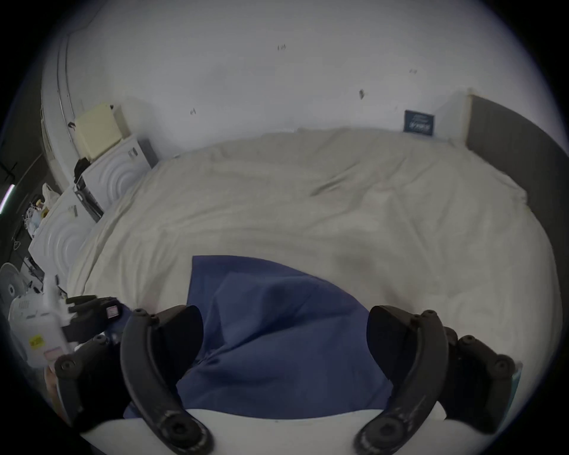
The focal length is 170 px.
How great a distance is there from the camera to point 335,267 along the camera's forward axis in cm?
21.4

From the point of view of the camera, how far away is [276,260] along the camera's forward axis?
0.239m

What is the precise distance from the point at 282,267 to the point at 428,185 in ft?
1.198

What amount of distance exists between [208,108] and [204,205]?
82.5 centimetres

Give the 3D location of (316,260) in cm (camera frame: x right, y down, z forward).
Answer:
(4.5, 4.5, 22.8)

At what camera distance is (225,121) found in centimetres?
82.6

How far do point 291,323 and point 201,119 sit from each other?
1.166 metres

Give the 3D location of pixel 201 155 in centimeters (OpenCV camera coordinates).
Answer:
(-41.4, -36.1, 72.9)

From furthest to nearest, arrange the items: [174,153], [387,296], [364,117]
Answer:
[174,153] > [364,117] > [387,296]

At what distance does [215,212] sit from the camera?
0.344 metres

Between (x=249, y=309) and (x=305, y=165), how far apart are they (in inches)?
14.14

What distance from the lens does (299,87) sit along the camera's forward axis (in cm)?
62.3

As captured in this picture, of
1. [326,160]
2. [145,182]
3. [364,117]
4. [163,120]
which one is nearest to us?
[326,160]

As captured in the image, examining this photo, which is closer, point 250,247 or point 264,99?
point 250,247

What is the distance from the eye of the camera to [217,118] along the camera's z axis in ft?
2.703

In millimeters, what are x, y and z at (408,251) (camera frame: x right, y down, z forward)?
(179, 35, 199)

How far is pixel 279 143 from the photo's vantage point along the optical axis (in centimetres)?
59.6

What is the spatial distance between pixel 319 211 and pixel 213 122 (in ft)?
3.171

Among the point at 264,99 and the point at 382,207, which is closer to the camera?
the point at 382,207

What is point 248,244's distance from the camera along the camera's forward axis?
0.268 meters

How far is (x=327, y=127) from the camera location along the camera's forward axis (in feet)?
2.400

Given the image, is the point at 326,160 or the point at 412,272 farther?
the point at 326,160

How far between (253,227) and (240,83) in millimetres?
853
